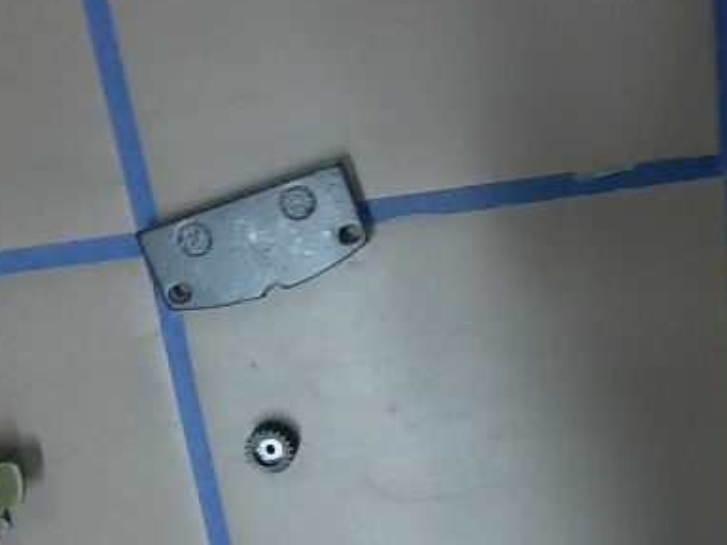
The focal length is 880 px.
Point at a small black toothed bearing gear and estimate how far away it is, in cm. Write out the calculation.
Location: (271, 447)
Edges: (261, 467), (284, 421)
Apparent size = sqrt((284 - 261)^2 + (467 - 421)^2) = 51 px
True size: about 2.2 cm
Distance from the camera = focal length * true size / apparent size = 880 * 2.2 / 51 = 38.0 cm
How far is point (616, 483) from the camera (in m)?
0.396
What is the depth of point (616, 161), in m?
0.355
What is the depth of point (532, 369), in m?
0.380
